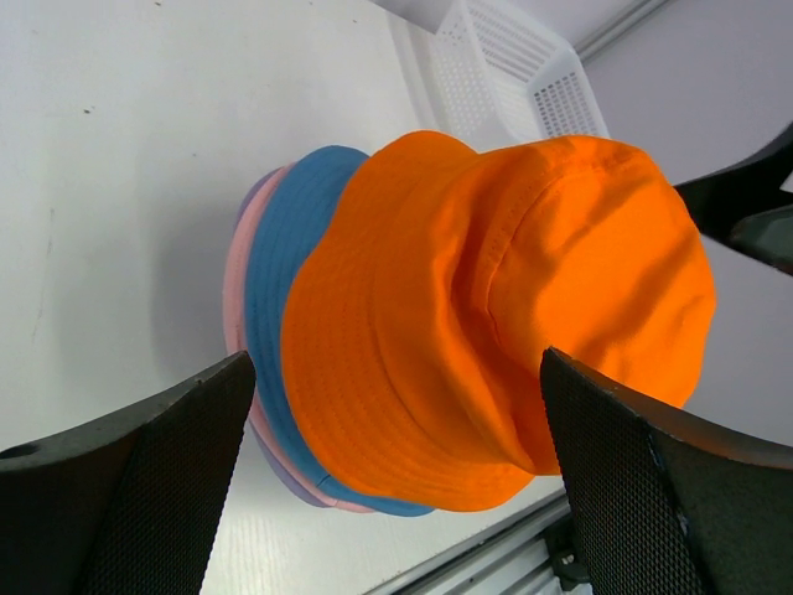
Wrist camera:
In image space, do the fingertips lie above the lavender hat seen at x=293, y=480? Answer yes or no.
Yes.

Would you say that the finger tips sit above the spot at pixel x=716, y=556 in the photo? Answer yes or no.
Yes.

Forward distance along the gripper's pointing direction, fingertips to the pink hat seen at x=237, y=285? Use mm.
About 100 mm.

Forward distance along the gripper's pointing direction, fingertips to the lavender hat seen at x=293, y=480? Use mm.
About 15 mm.

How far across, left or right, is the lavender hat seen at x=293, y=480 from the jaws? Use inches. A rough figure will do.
That's 2 in left.

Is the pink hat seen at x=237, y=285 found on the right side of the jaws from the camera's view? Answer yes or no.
No

